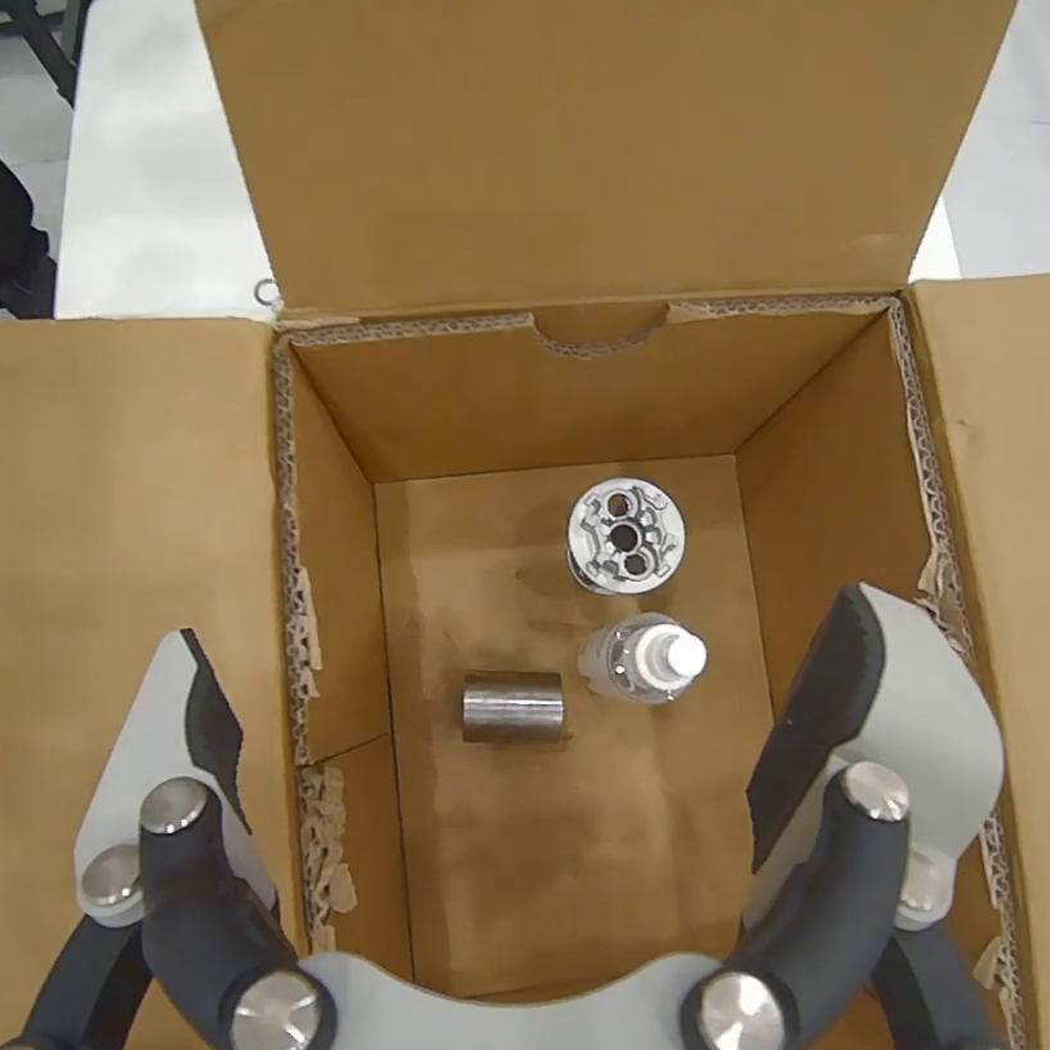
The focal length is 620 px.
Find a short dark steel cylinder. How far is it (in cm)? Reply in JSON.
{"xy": [514, 712], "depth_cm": 31.3}
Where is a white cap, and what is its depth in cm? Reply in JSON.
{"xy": [644, 661], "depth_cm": 23.5}
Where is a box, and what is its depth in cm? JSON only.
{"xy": [608, 80], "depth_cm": 16.0}
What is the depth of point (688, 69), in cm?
16.0
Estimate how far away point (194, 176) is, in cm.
39.1
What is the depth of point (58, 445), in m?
0.187
